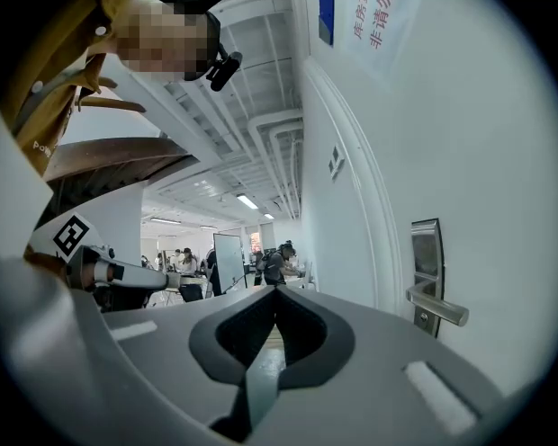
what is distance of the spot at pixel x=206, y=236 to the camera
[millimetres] roughly 3987 mm
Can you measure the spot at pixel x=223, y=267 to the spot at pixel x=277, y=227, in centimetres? roughly 256.6 cm
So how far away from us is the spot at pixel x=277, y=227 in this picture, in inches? roughly 170.1 in
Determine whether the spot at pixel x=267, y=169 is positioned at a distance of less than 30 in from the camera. no
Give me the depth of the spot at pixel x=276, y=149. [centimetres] roughly 147.4 cm
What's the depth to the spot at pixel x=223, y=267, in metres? roughly 1.939 m
